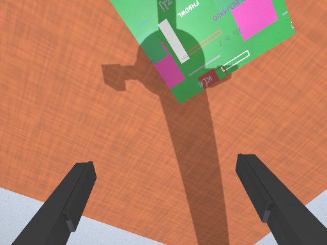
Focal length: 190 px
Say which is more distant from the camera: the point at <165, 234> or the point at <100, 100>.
the point at <165, 234>
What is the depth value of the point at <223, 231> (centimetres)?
33.1 cm
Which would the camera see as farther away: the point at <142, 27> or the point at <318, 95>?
the point at <318, 95>
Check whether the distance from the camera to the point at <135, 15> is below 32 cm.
yes
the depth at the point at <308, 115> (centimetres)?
23.1 cm
